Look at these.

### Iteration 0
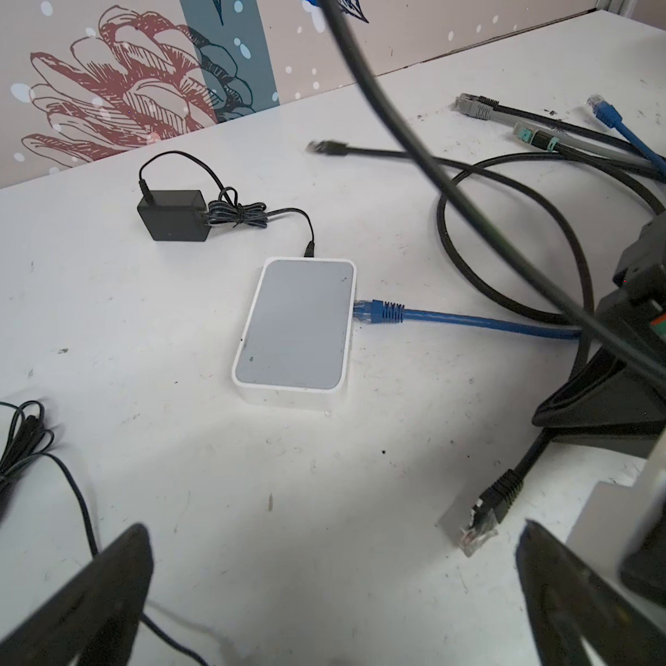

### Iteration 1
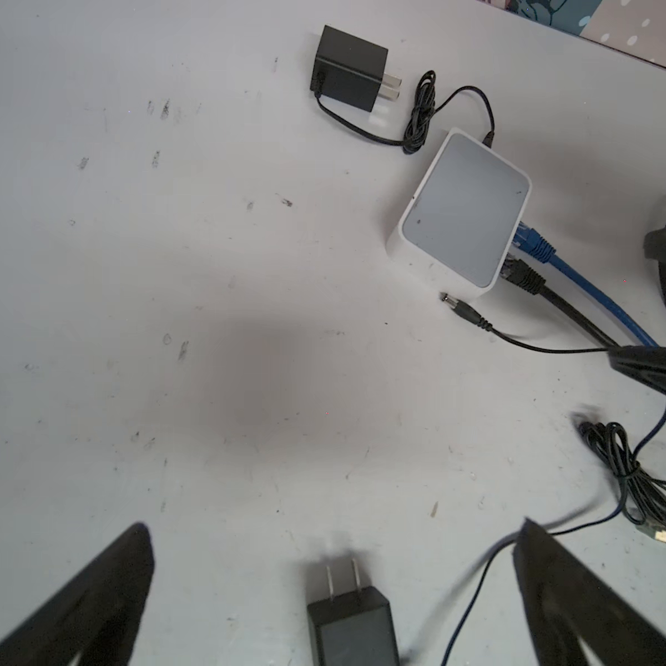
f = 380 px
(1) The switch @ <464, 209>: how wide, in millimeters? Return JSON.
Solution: {"value_mm": 70}
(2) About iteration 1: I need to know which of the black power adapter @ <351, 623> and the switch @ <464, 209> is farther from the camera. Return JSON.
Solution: {"value": "switch"}
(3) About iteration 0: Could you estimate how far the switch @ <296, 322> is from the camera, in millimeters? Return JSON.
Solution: {"value_mm": 248}
